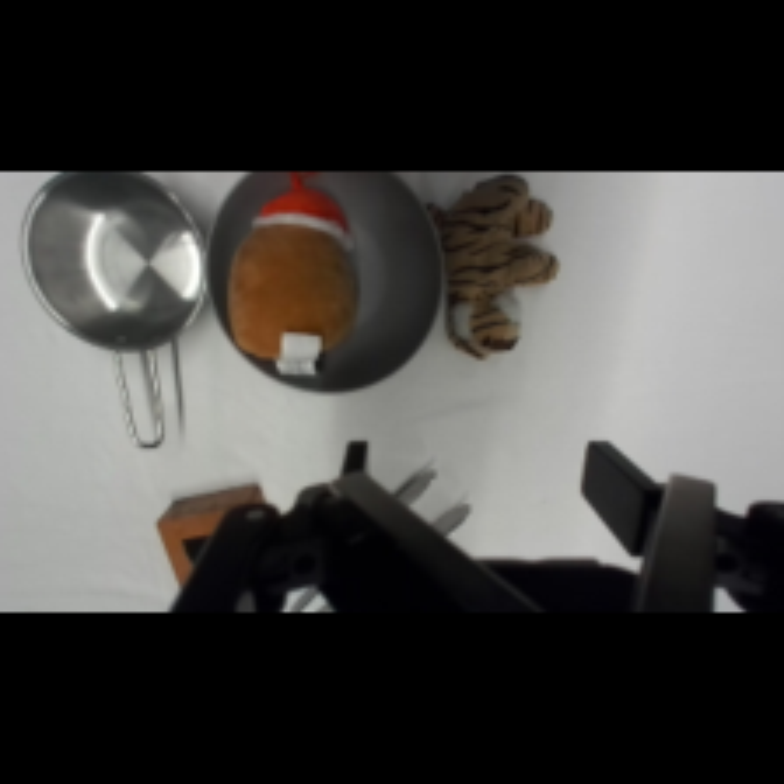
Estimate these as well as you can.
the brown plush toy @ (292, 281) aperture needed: 9.4 cm
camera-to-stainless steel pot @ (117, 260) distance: 36.2 cm
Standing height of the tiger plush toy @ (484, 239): 7.1 cm
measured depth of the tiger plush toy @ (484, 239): 32.2 cm
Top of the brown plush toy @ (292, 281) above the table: 9.7 cm
